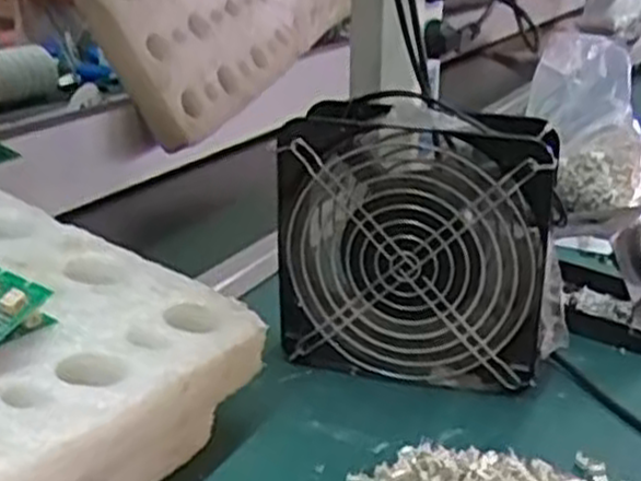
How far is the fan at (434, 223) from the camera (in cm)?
48.6
